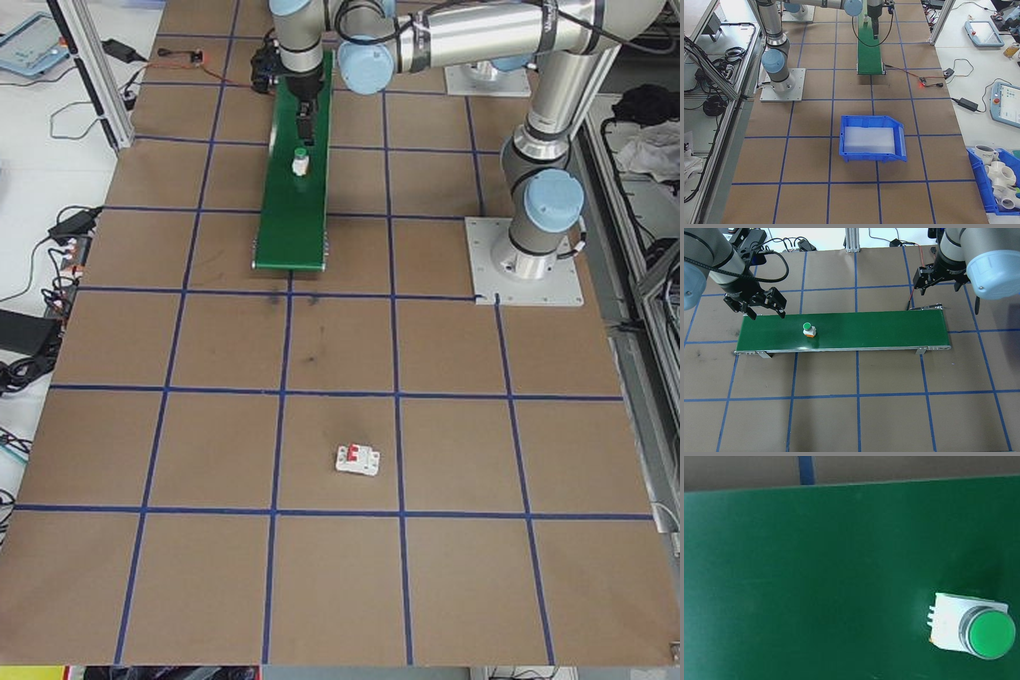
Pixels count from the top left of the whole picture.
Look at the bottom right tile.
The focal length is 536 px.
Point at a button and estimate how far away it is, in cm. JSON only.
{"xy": [977, 624], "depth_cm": 29.9}
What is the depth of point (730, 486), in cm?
37.1
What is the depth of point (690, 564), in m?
0.313
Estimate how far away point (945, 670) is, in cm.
34.8
